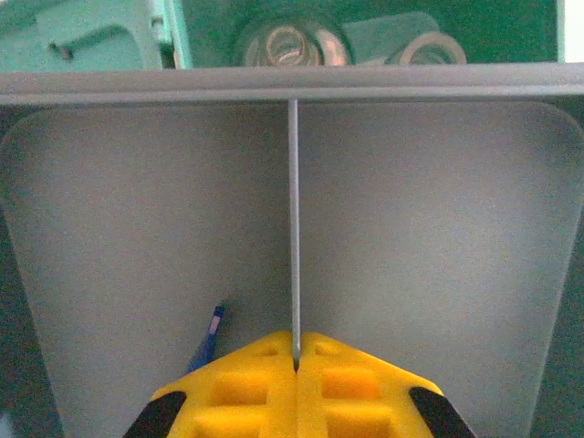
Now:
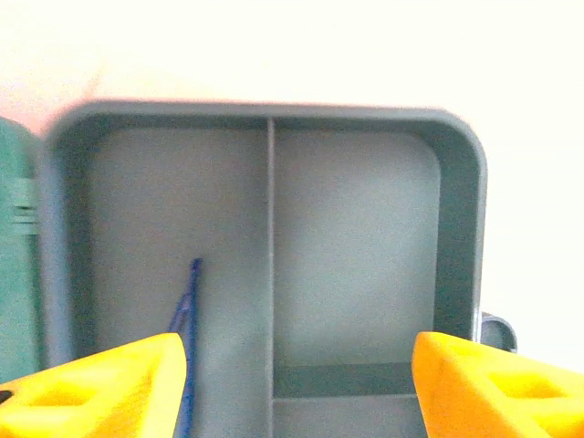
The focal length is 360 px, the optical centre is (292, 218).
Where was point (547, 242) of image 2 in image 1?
out of view
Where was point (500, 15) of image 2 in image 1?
out of view
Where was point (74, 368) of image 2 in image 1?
on the gripper
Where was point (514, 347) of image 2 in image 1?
out of view
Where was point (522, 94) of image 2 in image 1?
out of view
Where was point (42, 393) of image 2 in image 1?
on the gripper
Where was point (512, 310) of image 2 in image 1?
out of view
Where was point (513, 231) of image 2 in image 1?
out of view
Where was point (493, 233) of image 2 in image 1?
out of view
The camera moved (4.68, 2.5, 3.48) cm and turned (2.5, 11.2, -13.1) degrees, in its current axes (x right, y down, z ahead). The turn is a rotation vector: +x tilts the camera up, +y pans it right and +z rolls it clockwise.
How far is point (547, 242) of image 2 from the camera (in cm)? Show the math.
Same point in image 1: out of view, so can't triangulate
Depth by eye ≈ 27.0 cm
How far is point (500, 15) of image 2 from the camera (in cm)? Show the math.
Same point in image 1: out of view, so can't triangulate
Depth by eye ≈ 25.1 cm
